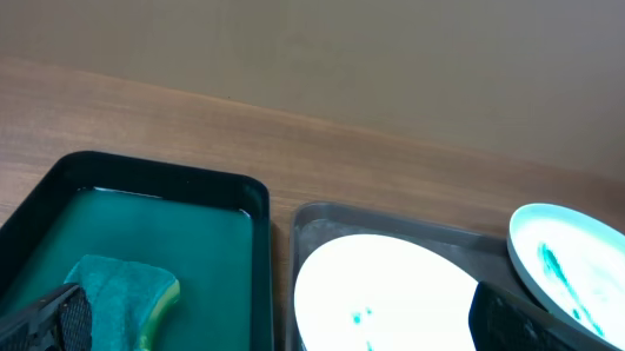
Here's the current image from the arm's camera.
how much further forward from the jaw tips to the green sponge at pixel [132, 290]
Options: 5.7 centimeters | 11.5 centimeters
11.5 centimeters
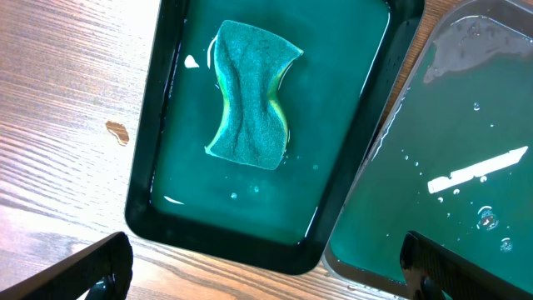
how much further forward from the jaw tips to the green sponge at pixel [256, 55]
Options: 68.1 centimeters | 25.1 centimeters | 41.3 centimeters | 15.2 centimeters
15.2 centimeters
